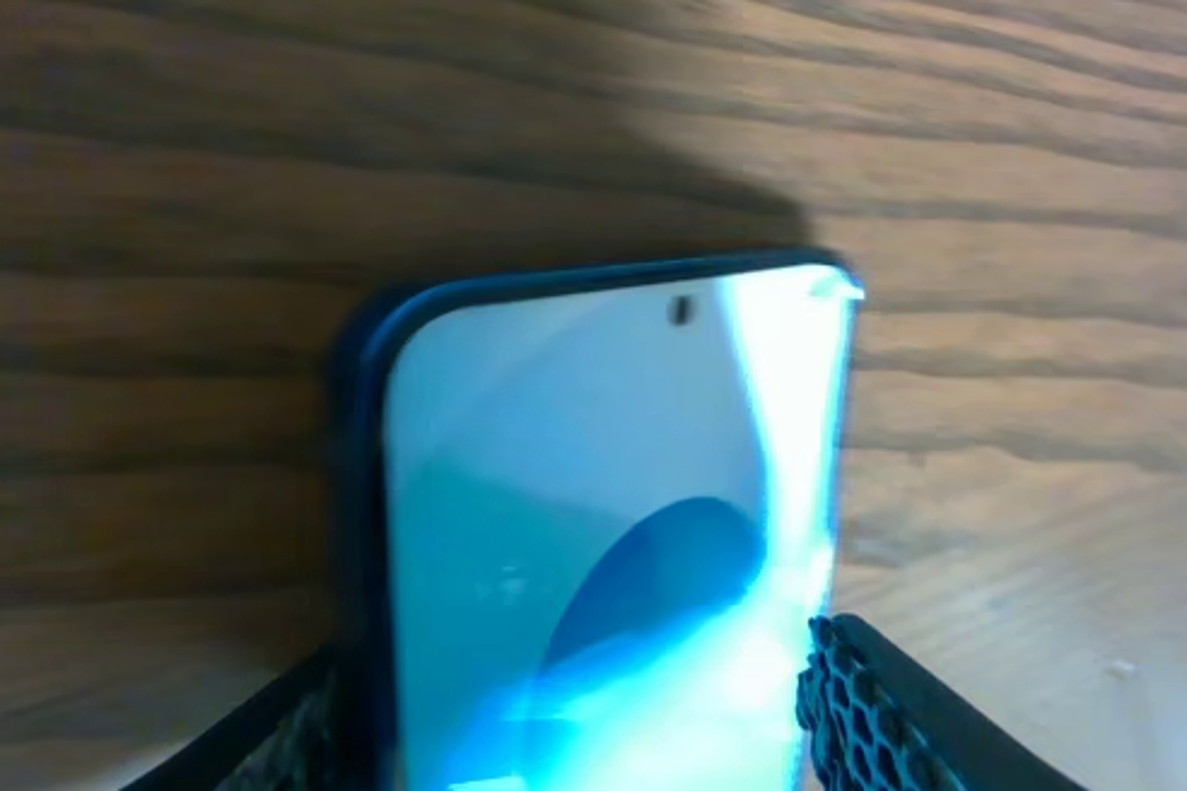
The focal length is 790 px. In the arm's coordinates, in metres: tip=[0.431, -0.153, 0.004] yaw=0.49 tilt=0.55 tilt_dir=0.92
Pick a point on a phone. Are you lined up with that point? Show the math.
Phone: at (592, 415)
Going straight down, the gripper lands at: (587, 661)
Error right in the image ≈ 0.001 m
Error up in the image ≈ 0.031 m
Image right, in the arm's axes = (cos(yaw), sin(yaw)) = (cos(0.49), sin(0.49)) = (0.882, 0.471)
Image up, in the arm's axes = (-sin(yaw), cos(yaw)) = (-0.471, 0.882)
Move = error right × image right + error up × image up = 0.001 × (0.882, 0.471) + 0.031 × (-0.471, 0.882) = (-0.014, 0.028) m
New position = tip + move = (0.431, -0.153) + (-0.014, 0.028) = (0.417, -0.125) m
Length of the move = √((-0.014)² + 0.028²) = 0.031 m
Lined up (within 0.02 m)? 0.031 ≥ 0.02, so no
